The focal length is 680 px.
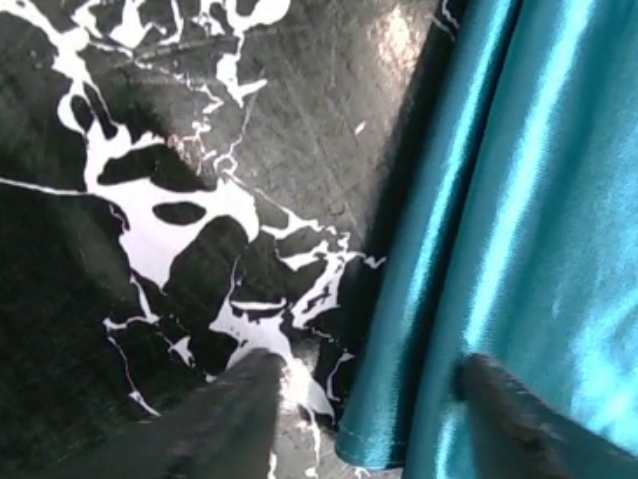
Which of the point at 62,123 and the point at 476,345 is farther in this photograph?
the point at 476,345

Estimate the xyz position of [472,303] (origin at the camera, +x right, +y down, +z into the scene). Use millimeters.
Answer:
(35, 15, 153)

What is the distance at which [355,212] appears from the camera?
0.154 meters

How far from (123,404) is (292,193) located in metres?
0.056

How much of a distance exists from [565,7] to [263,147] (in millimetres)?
74

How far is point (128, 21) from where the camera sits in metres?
0.127

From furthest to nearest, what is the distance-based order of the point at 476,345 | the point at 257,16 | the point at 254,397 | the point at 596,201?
the point at 596,201
the point at 476,345
the point at 257,16
the point at 254,397

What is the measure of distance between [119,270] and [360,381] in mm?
58

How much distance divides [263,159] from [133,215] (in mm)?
28

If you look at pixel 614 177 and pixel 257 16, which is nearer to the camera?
pixel 257 16

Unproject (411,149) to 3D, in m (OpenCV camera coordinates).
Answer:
(0.021, -0.021, 0.156)

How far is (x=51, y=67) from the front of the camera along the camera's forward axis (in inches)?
4.88

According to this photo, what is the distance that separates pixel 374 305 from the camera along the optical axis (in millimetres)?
161

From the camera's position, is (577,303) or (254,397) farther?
(577,303)

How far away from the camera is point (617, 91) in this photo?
175 mm

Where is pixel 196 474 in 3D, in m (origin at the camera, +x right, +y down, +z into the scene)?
(-0.015, 0.028, 0.082)

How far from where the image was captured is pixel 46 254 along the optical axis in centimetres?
13.0

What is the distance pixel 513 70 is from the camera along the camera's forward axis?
15.1 centimetres

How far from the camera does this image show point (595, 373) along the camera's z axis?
0.192 m

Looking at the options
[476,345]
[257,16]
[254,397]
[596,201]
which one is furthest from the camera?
[596,201]

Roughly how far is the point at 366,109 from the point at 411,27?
2.1 centimetres

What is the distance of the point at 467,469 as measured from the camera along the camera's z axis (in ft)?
0.504

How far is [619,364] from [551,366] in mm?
28
